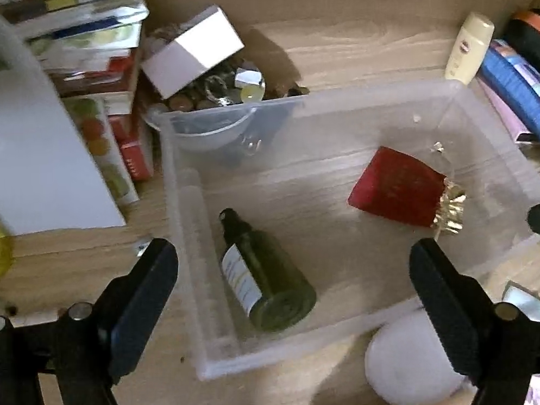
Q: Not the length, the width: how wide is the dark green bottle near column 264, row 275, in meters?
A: 0.038 meters.
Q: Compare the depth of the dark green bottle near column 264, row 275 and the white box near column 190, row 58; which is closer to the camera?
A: The dark green bottle.
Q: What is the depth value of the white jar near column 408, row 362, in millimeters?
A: 159 millimeters.
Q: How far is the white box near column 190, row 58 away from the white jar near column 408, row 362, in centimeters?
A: 24.6 centimeters.
